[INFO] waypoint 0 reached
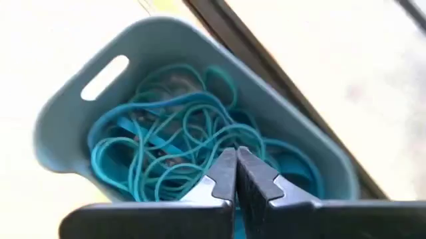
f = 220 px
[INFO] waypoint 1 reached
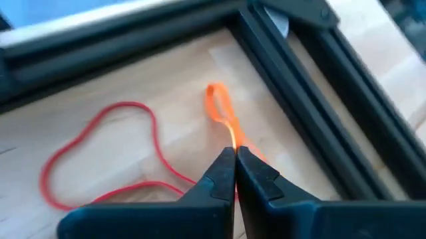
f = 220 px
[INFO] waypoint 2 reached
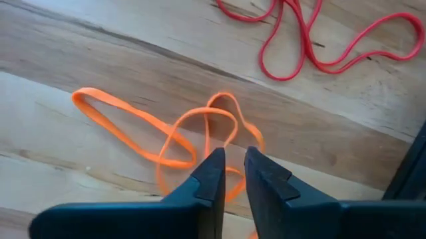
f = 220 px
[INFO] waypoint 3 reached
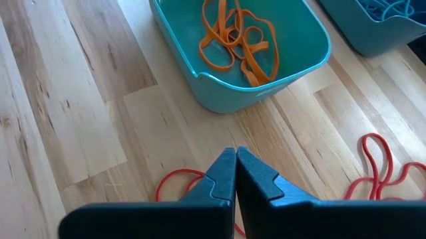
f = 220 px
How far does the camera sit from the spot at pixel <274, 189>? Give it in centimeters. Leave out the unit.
6.4
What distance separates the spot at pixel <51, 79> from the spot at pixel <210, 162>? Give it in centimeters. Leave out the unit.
13.4
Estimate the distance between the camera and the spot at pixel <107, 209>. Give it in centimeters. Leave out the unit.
3.4
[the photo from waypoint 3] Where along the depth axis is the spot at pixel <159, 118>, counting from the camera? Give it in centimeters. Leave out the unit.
16.8
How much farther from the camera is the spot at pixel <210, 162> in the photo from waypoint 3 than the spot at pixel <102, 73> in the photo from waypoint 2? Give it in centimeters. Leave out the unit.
3.7
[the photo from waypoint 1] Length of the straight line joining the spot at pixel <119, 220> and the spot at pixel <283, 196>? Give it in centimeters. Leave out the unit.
4.3
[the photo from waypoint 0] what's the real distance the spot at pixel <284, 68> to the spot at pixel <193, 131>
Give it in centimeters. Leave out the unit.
9.7
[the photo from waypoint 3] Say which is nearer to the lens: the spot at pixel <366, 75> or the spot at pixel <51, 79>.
spot at pixel <51, 79>
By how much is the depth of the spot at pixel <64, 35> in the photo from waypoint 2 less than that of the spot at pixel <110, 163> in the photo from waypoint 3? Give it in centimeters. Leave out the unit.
2.7
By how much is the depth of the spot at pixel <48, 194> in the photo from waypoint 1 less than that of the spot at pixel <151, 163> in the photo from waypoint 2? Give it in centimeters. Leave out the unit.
4.3
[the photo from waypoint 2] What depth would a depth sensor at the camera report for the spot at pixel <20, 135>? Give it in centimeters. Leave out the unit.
13.0
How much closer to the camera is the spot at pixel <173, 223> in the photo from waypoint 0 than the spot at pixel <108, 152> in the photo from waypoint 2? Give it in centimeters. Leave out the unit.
10.5
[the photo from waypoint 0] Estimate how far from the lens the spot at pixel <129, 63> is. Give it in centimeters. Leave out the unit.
12.6
